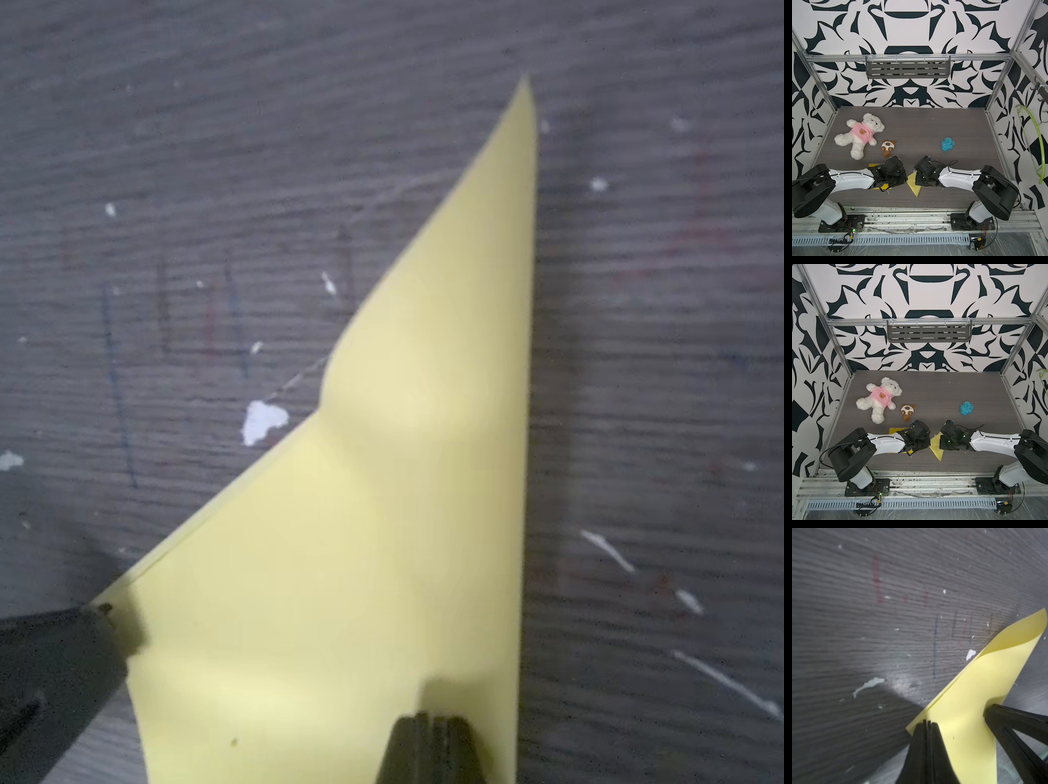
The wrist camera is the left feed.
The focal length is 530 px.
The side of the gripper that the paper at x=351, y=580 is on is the left.
